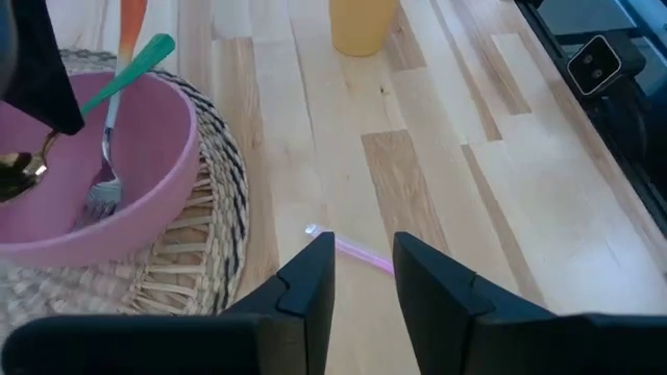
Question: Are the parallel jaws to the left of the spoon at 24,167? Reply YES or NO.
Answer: NO.

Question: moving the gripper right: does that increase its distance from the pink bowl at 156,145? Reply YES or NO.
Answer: YES.

